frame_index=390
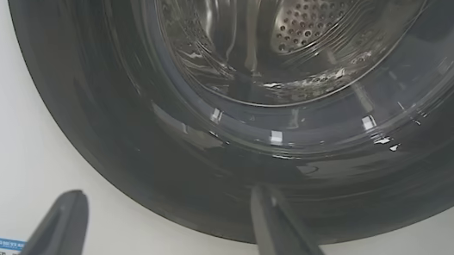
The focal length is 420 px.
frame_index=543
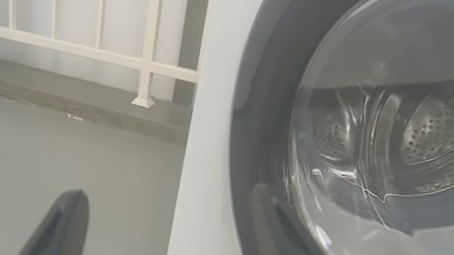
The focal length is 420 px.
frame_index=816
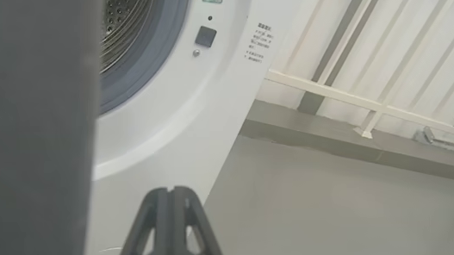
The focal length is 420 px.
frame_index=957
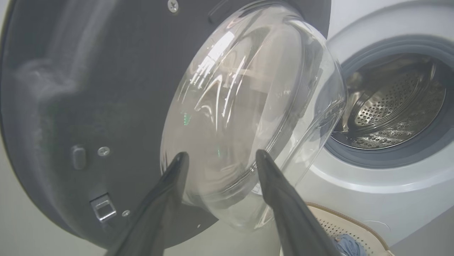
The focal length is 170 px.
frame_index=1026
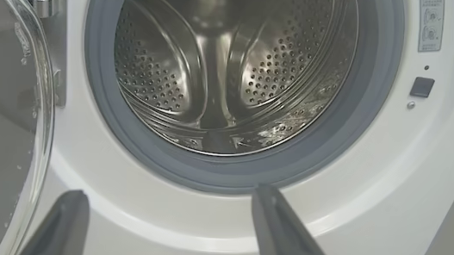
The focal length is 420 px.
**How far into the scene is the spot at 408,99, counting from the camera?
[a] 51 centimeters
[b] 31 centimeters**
[a] 51 centimeters

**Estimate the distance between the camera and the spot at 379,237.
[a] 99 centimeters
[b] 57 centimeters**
[b] 57 centimeters

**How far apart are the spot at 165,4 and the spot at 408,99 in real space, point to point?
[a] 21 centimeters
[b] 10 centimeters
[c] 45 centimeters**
[c] 45 centimeters

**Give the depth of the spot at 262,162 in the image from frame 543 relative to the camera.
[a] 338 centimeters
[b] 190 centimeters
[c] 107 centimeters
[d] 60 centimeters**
[d] 60 centimeters

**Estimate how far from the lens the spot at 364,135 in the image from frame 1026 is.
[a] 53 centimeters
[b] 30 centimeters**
[a] 53 centimeters

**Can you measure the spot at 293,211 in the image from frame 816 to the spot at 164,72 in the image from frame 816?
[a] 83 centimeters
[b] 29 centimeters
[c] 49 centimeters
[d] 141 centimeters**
[a] 83 centimeters

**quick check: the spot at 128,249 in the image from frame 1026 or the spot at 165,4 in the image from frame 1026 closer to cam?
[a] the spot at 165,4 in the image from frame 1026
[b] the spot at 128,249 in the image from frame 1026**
[b] the spot at 128,249 in the image from frame 1026

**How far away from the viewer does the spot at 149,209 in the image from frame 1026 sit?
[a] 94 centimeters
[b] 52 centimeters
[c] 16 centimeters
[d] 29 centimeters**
[b] 52 centimeters

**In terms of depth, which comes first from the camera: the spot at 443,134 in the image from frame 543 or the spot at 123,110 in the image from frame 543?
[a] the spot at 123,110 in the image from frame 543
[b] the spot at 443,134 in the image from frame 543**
[b] the spot at 443,134 in the image from frame 543

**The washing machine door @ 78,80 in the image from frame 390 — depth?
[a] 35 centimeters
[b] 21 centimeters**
[a] 35 centimeters

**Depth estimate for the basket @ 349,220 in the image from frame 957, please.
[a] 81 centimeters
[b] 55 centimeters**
[b] 55 centimeters

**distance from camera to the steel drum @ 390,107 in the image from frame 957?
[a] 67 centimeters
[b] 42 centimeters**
[a] 67 centimeters

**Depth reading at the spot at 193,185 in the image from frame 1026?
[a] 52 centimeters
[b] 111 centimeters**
[a] 52 centimeters

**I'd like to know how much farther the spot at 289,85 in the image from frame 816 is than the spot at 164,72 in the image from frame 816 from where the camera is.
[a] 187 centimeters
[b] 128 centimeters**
[b] 128 centimeters

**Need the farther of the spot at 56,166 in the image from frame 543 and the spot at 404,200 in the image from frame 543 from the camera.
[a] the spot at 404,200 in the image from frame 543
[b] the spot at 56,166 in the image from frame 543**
[b] the spot at 56,166 in the image from frame 543

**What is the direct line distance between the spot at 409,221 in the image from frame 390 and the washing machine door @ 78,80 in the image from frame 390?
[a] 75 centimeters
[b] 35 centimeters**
[b] 35 centimeters

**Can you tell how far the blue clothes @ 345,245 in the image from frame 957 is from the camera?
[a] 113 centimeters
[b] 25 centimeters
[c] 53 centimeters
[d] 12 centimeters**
[c] 53 centimeters

